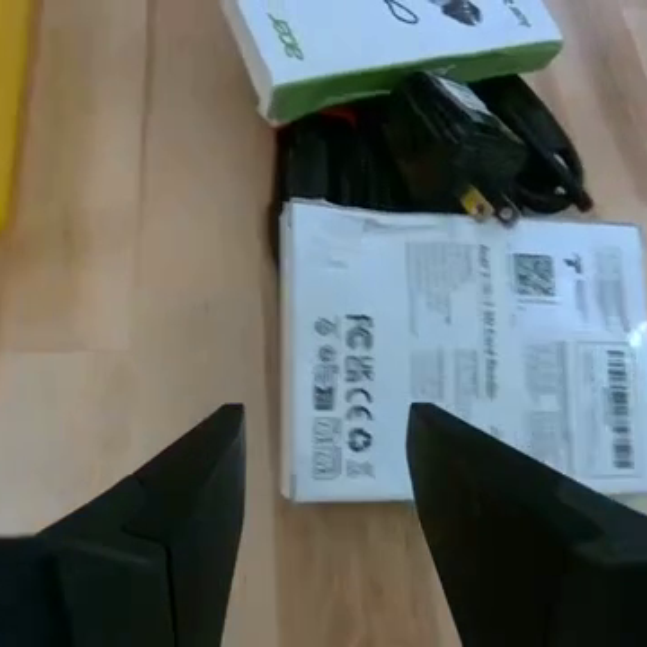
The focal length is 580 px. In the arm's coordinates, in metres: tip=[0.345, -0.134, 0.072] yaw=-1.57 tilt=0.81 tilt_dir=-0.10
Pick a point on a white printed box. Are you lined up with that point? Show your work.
White printed box: pixel (457, 313)
Spot straight below the gripper: (297, 486)
Offset right in the picture ~ 0.046 m
Offset up in the picture ~ 0.048 m
Picture right, in the arm's axes = (cos(yaw), sin(yaw)) = (cos(-1.57), sin(-1.57)) = (0.001, -1.000)
Picture up, in the arm's axes = (-sin(yaw), cos(yaw)) = (1.000, 0.001)
Move = offset right * picture right + offset up * picture up = 0.046 * (0.001, -1.000) + 0.048 * (1.000, 0.001) = (0.048, -0.046) m
Goal = tip + move = (0.345, -0.134) + (0.048, -0.046) = (0.393, -0.180) m
Length of the move = sqrt(0.048**2 + (-0.046)**2) = 0.066 m
Lined up (within 0.02 m)? 0.066 >= 0.02, so no
